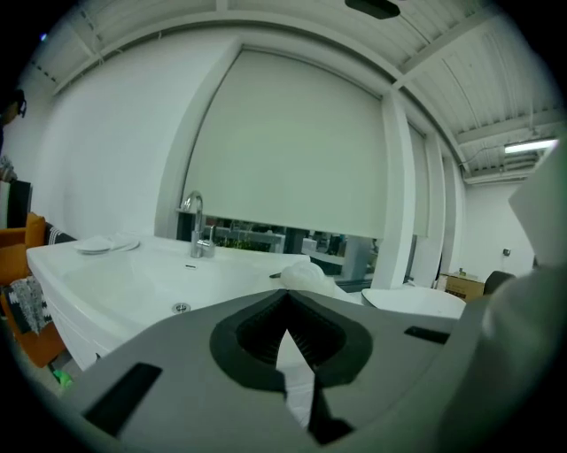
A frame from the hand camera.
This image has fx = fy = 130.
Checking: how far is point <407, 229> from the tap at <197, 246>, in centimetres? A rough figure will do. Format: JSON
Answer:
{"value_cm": 149}
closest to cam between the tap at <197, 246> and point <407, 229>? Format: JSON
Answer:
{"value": "tap at <197, 246>"}
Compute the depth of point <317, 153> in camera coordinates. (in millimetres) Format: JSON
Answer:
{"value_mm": 849}
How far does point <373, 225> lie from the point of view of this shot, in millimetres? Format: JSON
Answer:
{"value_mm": 1011}
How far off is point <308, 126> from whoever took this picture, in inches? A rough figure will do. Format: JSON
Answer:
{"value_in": 32}
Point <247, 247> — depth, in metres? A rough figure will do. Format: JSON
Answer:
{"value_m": 1.38}
